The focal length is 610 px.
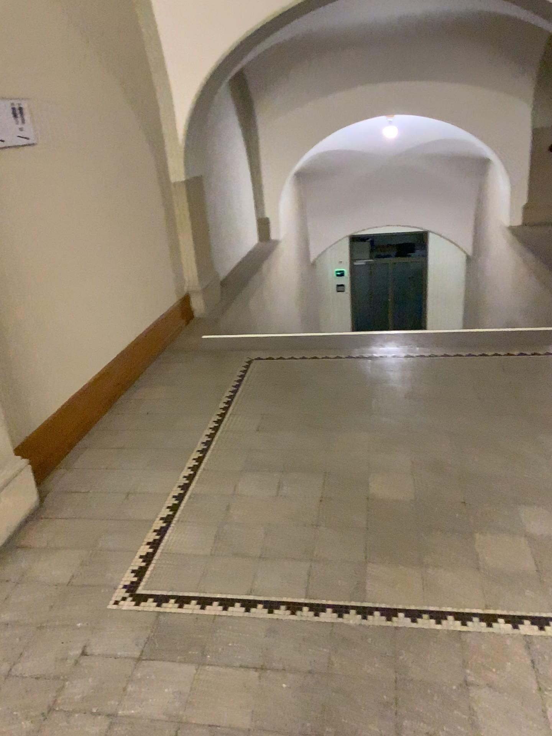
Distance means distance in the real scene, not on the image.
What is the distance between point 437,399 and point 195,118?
9.88 ft

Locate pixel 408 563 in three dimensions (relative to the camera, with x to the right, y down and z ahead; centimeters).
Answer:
(49, 75, 224)

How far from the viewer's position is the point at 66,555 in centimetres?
244

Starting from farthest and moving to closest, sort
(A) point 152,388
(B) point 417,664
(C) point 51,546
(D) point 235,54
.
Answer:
(D) point 235,54 > (A) point 152,388 > (C) point 51,546 > (B) point 417,664

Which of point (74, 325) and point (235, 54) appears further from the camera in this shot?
point (235, 54)

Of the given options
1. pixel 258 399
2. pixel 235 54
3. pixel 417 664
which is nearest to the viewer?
pixel 417 664

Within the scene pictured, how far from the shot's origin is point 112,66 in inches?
154

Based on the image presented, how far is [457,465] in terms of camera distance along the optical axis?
2811 millimetres

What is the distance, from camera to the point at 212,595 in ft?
7.11

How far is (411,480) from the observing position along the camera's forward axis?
8.97 feet

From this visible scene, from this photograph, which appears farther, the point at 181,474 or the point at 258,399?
the point at 258,399

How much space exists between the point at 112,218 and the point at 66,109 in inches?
29.1

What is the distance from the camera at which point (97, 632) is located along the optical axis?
2.05 m

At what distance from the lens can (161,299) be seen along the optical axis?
187 inches

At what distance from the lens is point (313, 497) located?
2684mm

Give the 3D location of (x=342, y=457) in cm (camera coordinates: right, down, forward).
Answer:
(33, 47, 297)

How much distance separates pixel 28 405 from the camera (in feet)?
9.75

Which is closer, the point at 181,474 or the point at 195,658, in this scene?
the point at 195,658

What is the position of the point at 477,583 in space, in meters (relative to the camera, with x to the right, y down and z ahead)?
(0.70, 0.78, 2.12)

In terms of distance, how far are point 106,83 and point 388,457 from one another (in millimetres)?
2870

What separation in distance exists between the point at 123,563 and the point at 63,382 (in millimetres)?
1272

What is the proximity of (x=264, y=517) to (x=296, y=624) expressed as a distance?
0.61 metres

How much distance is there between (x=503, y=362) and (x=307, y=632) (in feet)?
8.19
